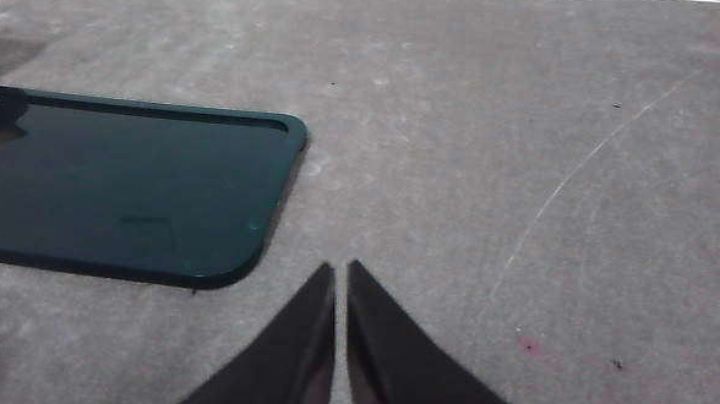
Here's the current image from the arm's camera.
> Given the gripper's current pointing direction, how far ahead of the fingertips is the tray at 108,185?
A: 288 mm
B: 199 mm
B
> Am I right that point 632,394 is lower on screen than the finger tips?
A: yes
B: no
A
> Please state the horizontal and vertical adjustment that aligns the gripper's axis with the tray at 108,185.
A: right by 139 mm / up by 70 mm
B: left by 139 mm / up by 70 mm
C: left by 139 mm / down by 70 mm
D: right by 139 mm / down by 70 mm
C
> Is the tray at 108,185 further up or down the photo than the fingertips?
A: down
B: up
B
